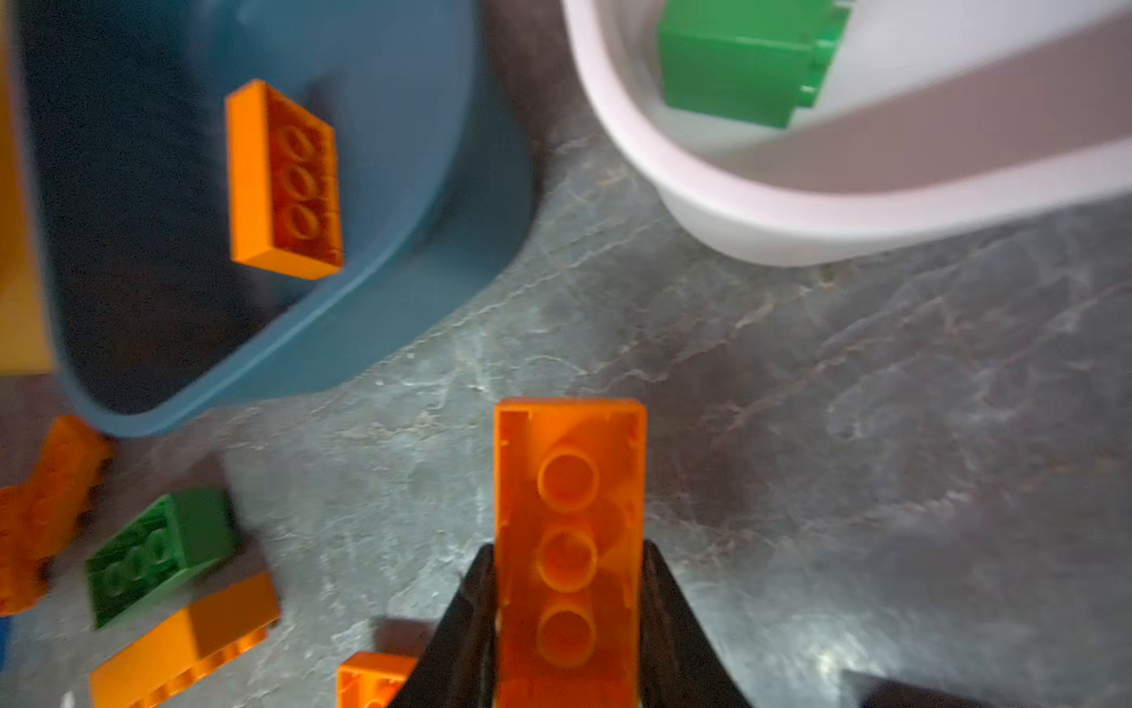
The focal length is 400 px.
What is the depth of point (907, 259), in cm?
11.0
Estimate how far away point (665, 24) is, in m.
0.10
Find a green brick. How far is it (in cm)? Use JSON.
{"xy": [178, 539], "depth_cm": 16.3}
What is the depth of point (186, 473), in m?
0.20
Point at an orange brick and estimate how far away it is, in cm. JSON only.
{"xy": [568, 446], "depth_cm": 8.3}
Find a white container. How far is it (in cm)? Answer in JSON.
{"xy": [968, 124], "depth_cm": 10.6}
